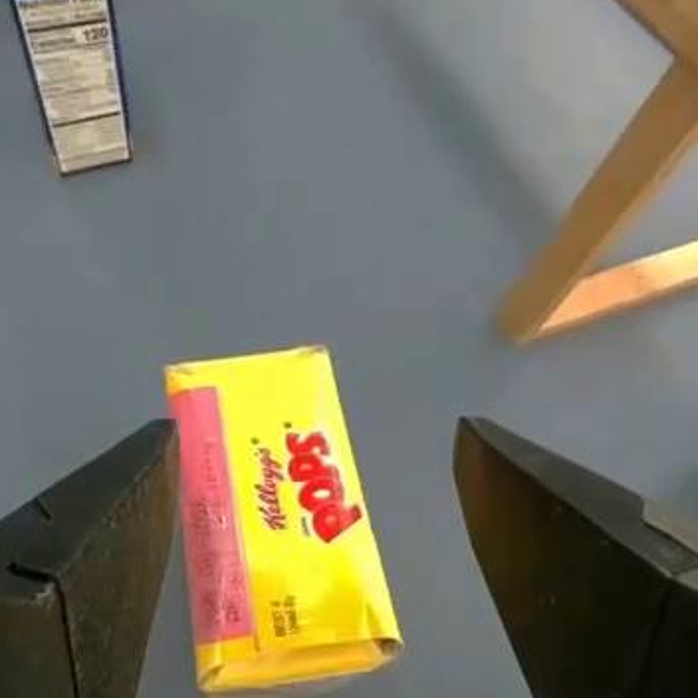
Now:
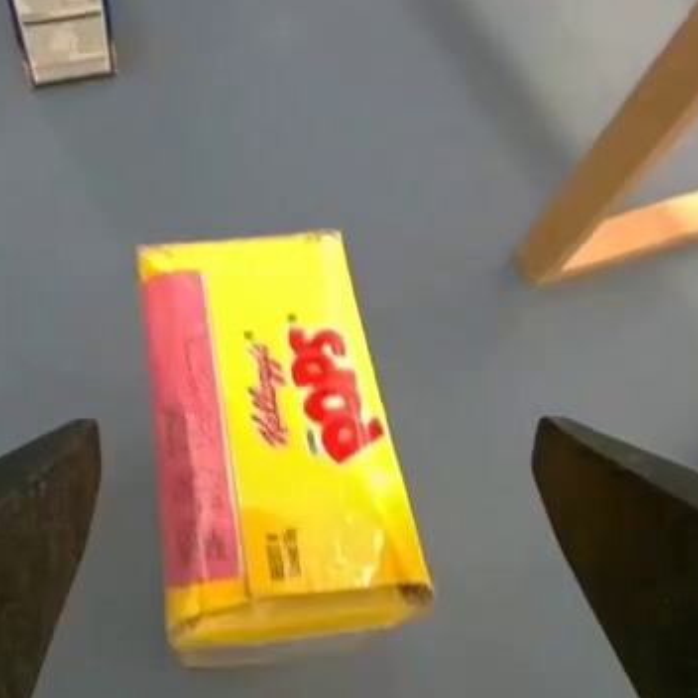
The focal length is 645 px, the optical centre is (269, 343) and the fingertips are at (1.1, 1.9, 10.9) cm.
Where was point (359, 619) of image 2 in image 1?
[345, 666]
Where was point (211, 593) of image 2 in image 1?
[230, 648]
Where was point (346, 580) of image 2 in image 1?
[333, 635]
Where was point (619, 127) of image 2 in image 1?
[588, 199]
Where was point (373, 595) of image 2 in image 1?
[355, 647]
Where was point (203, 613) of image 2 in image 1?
[224, 664]
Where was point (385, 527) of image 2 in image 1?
[364, 593]
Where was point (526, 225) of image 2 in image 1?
[506, 287]
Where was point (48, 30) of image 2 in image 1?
[74, 129]
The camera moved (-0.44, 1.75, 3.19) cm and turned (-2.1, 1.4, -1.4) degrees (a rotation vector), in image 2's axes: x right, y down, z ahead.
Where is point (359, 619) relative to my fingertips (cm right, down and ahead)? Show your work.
Match in image 1: (345, 666)
Lens distortion: small
With the camera's turn undone = (345, 666) rotated by (2.1, -1.4, 1.4) degrees = (320, 638)
Disparity in x = 320 − 359 = -39 px
Pixels from centre = 320 − 269 = 51 px
Depth = (focal length × move right − pixels from centre × move ahead) ÷ disparity = (645 × (-0.44) − 51 × 3.19) ÷ (-39) = (-283.8 − 162.69) ÷ (-39) = -446.49 ÷ (-39) = 11.4 cm
Right of the camera = (x − centre x) × depth ÷ focal length = (359 − 269) × 11.4 ÷ 645 = 1.6 cm
Down from the camera = (y − centre y) × depth ÷ focal length = (619 − 343) × 11.4 ÷ 645 = 4.9 cm
Offset = (right, down, depth) − fingertips = (1.6, 4.9, 11.4) − (1.1, 1.9, 10.9) = (0.5, 3.0, 0.5) cm
Would closing now pinch that exact spot? no
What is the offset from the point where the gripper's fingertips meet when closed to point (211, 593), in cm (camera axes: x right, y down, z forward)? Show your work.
Match in image 1: (230, 648)
Lens distortion: small, but the parallax is too slight for a reliable depth
Depth ≈ 10.4 cm
Right of the camera = (x − centre x) × depth ÷ focal length = (211 − 269) × 10.4 ÷ 645 = -0.9 cm
Down from the camera = (y − centre y) × depth ÷ focal length = (593 − 343) × 10.4 ÷ 645 = 4.0 cm
Offset = (right, down, depth) − fingertips = (-0.9, 4.0, 10.4) − (1.1, 1.9, 10.9) = (-2.0, 2.1, -0.5) cm
Would closing now pinch that exact spot? no
